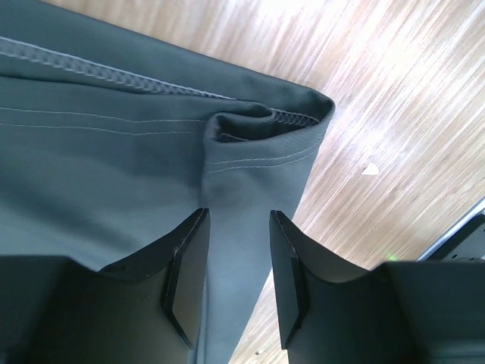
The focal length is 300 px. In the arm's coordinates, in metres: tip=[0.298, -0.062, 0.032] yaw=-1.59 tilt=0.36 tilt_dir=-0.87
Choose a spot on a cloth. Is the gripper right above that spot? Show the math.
Cloth: at (130, 130)
Spot straight below the gripper: (227, 189)
Error right in the image ≈ -0.044 m
Error up in the image ≈ 0.041 m
Image right, in the arm's axes = (cos(yaw), sin(yaw)) = (cos(-1.59), sin(-1.59)) = (-0.019, -1.000)
Image up, in the arm's axes = (-sin(yaw), cos(yaw)) = (1.000, -0.019)
Move = error right × image right + error up × image up = -0.044 × (-0.019, -1.000) + 0.041 × (1.000, -0.019) = (0.042, 0.043) m
New position = tip + move = (0.298, -0.062) + (0.042, 0.043) = (0.340, -0.019) m
Length of the move = √(0.042² + 0.043²) = 0.060 m
Lined up (within 0.02 m)? 0.060 ≥ 0.02, so no
